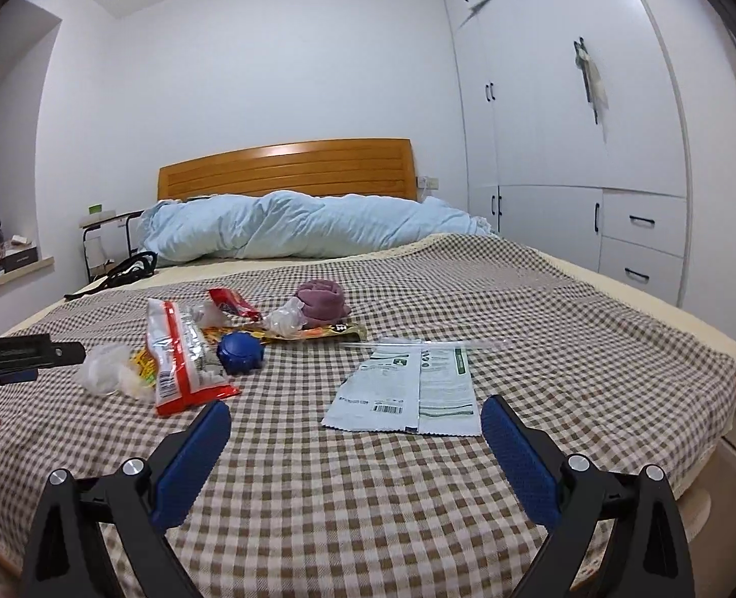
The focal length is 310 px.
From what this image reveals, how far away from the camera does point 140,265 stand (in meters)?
0.977

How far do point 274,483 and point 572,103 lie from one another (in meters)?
1.584

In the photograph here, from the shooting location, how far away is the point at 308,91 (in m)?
1.770

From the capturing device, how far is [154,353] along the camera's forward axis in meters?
0.244

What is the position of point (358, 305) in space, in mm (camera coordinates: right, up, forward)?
(-15, -10, 500)

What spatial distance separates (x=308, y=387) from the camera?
28.7cm

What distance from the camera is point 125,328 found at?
17.57 inches

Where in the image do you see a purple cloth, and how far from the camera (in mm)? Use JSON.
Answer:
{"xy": [321, 299], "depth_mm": 421}

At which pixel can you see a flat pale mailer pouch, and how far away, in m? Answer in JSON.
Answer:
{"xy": [405, 385], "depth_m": 0.279}

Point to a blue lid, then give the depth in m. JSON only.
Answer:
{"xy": [240, 355], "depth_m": 0.301}

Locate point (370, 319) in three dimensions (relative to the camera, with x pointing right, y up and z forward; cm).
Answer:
(0.3, -2.8, 44.6)

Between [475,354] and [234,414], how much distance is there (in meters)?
0.253

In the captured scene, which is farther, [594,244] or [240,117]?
[240,117]

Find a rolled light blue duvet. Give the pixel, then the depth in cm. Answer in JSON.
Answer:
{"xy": [303, 223], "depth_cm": 92.2}

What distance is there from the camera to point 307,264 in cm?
93.1

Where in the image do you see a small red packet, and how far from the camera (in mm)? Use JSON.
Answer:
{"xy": [232, 302], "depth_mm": 368}

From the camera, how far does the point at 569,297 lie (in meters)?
0.477

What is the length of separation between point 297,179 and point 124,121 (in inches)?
59.16

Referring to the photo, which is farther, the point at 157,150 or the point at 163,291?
the point at 157,150

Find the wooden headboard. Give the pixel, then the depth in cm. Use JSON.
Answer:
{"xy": [288, 170], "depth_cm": 184.1}

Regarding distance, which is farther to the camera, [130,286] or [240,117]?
[240,117]

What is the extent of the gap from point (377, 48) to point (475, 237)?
74.96 inches

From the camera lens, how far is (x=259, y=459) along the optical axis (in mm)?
186
